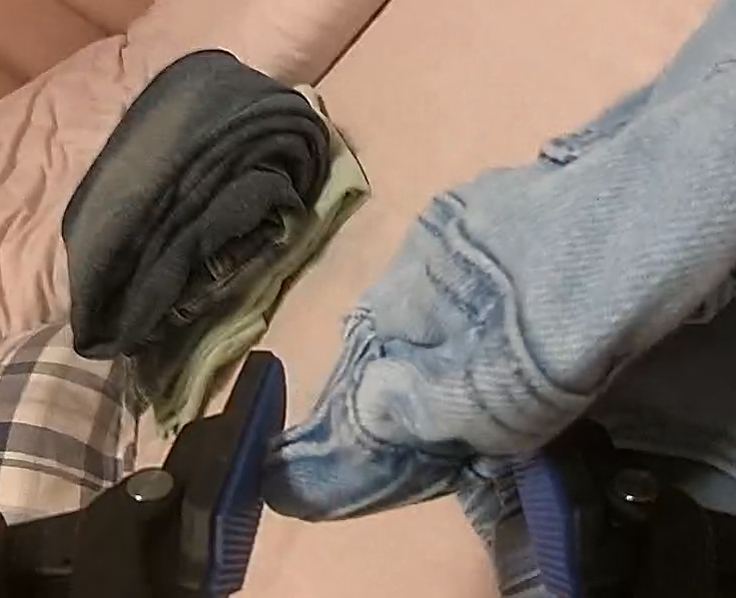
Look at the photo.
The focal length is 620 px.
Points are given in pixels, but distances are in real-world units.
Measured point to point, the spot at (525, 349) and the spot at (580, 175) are 3 cm apart.
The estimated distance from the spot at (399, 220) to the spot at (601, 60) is 13 cm.
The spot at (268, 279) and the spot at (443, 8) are 23 cm apart.
